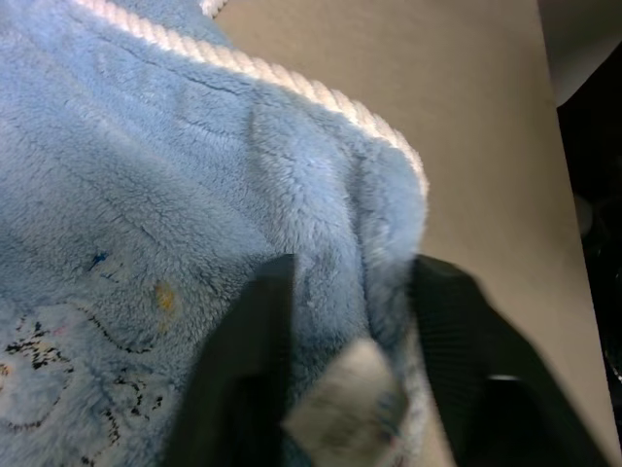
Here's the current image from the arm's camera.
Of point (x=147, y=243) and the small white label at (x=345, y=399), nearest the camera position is the small white label at (x=345, y=399).
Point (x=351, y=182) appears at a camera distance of 107 mm.
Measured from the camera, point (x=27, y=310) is 95 mm away.
